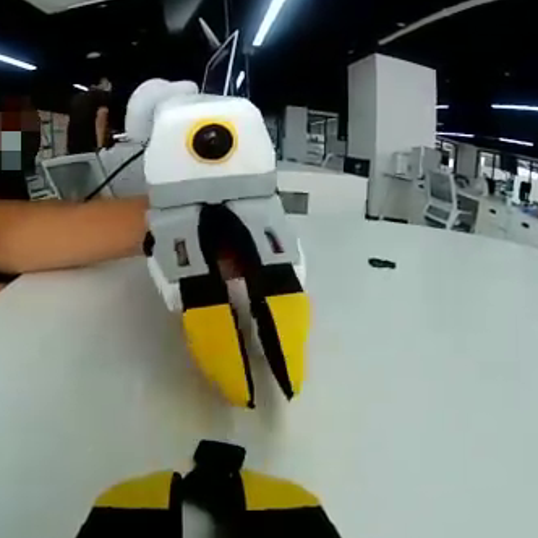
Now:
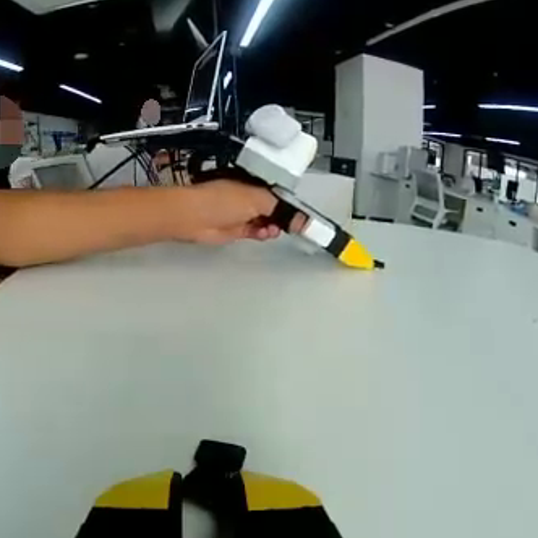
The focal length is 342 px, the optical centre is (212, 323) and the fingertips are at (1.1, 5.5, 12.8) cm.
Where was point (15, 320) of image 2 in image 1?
[26, 321]
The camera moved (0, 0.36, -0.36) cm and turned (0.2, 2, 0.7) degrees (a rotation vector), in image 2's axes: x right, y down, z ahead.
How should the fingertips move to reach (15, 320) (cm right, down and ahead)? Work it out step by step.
In image 1: (26, 321)
Lens distortion: too large to triangulate
Depth by eye ≈ 25.9 cm
Right of the camera ≈ -16.9 cm
Down from the camera ≈ -0.3 cm
Offset = (right, down, depth) - fingertips = (-16.9, -0.3, 25.9) - (1.1, 5.5, 12.8) = (-18.0, -5.8, 13.1) cm
Would closing now pinch that exact spot? no
